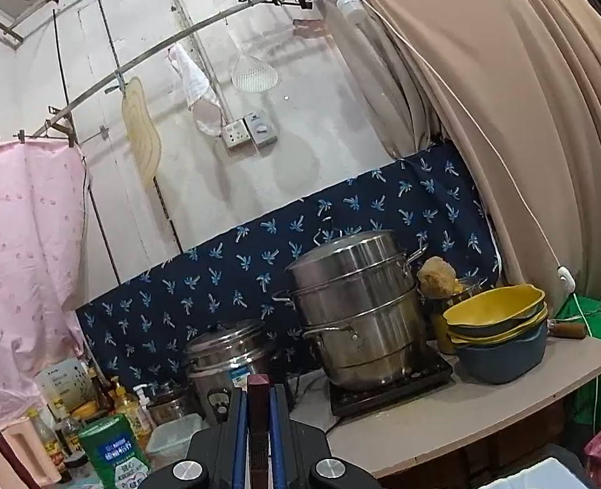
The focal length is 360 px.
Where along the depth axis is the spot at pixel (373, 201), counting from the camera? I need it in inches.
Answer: About 43.4 in.
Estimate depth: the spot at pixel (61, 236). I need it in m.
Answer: 1.106 m, roughly.
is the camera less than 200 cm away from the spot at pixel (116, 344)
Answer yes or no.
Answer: yes
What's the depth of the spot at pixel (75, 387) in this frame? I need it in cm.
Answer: Its depth is about 98.3 cm.
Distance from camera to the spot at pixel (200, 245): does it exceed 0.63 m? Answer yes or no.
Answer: yes
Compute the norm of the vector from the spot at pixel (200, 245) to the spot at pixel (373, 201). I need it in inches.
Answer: roughly 21.8 in
